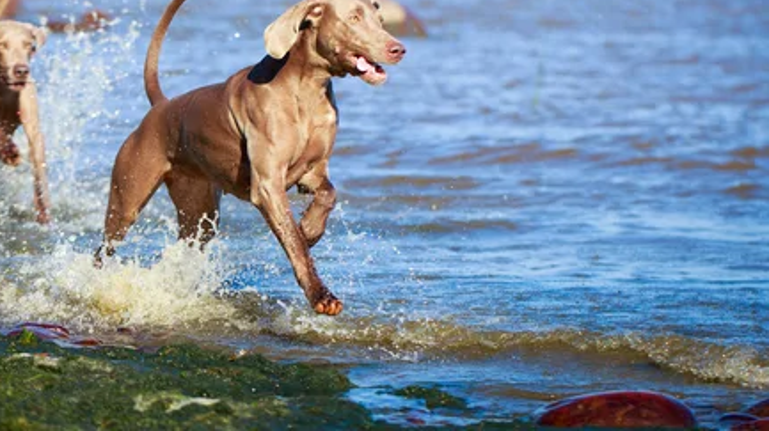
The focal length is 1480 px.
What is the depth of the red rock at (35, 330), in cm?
675.4
